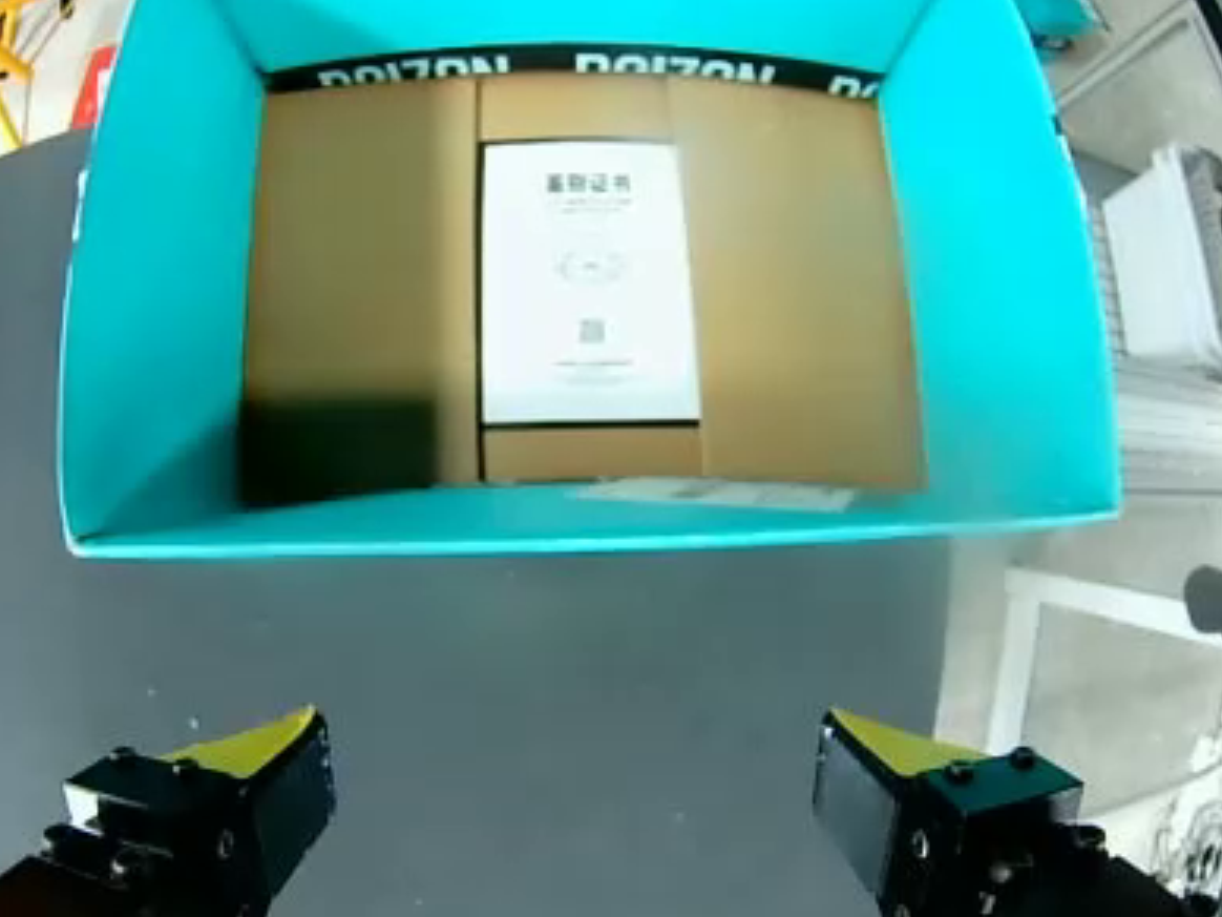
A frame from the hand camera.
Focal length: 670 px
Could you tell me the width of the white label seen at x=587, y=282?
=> approx. 11.2 cm
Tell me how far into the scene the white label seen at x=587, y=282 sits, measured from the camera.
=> approx. 34.6 cm
